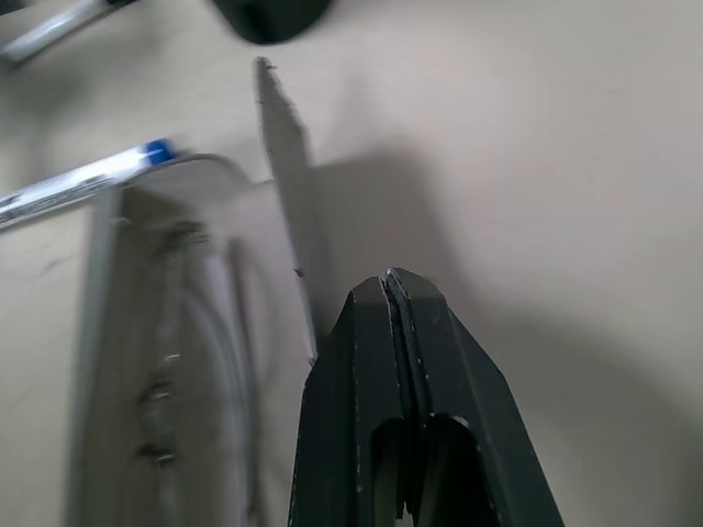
The spot at (x=105, y=236) appears at a camera distance of 14.0 centimeters.
The scene depth at the spot at (x=223, y=243) is 16.2 centimeters.
The direct distance between the spot at (x=223, y=243) and the spot at (x=236, y=301) works out to 2.4 centimeters.
